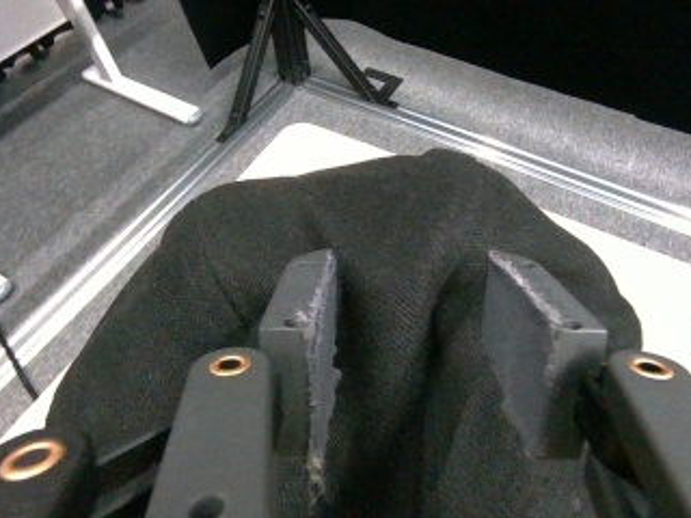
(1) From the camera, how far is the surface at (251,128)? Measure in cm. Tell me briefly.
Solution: Depth: 154cm.
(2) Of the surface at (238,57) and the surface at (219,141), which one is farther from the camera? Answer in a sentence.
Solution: The surface at (238,57) is further.
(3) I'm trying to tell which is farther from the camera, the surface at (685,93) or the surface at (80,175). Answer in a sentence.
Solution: The surface at (80,175) is further.
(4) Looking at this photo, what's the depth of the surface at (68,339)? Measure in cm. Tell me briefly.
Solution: 115cm or so.
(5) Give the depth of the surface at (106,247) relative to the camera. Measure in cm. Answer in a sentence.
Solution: It's about 130cm away.
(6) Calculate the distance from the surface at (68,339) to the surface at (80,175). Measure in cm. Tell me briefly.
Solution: Close to 55cm.
